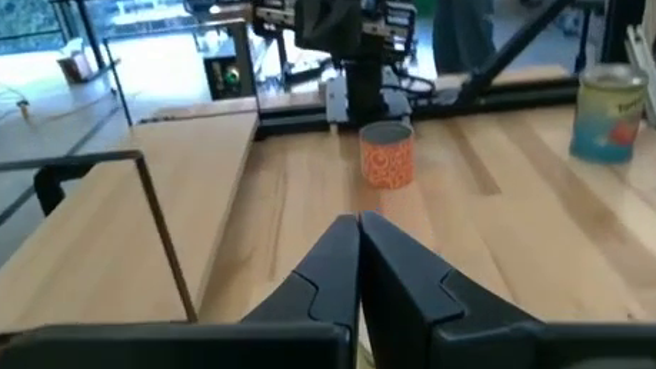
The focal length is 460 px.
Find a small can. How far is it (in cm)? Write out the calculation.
Location: (613, 82)
Edge pixels: (602, 161), (616, 65)
Apparent span = √((616 - 602)² + (161 - 65)²) = 97 px
Physical span ≈ 11.1 cm
Depth = focal length · physical span / apparent span = 460 · 11.1 / 97 = 52.6 cm
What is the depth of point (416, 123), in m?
0.699
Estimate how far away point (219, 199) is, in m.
0.480
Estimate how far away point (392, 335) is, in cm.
7.7
